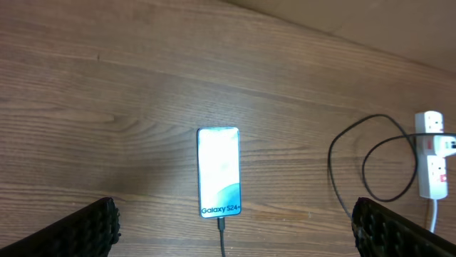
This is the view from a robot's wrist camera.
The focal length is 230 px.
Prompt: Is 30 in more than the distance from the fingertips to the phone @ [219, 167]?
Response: yes

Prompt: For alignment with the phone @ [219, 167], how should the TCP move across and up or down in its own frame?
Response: left 0.7 in / down 6.8 in

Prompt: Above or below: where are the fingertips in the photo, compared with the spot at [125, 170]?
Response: below

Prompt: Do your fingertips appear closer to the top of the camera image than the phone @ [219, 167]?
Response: no

